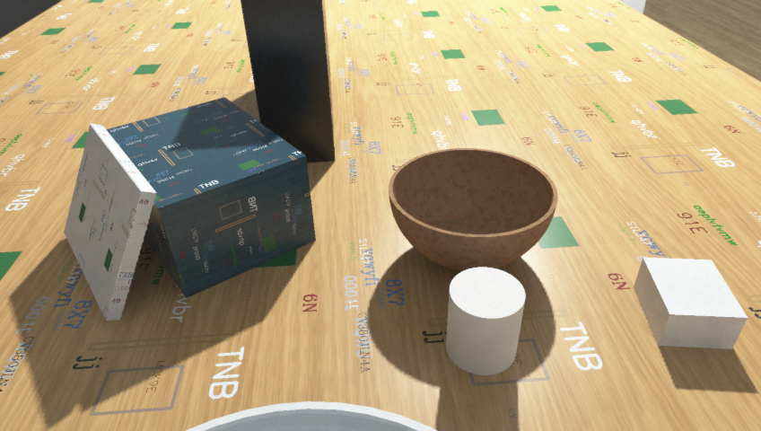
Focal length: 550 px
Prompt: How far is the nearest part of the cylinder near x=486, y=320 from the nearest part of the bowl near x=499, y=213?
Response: 1.3 centimeters

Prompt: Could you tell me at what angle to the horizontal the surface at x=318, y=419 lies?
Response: 51 deg

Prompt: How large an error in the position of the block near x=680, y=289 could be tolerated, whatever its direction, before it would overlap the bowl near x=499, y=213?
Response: 5.1 centimeters

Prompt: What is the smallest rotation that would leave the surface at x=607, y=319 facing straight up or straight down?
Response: 0 deg

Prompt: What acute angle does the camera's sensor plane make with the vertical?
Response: 35 deg

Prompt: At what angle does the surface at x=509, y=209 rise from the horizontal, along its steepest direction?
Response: 51 deg

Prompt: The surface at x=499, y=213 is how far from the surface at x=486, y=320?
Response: 11.8 centimeters

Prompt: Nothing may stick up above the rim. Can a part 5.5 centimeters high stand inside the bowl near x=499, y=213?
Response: no

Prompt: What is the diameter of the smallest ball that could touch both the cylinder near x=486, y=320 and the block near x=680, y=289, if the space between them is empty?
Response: 6.9 centimeters

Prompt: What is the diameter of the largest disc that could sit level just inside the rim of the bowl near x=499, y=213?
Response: 8.8 centimeters

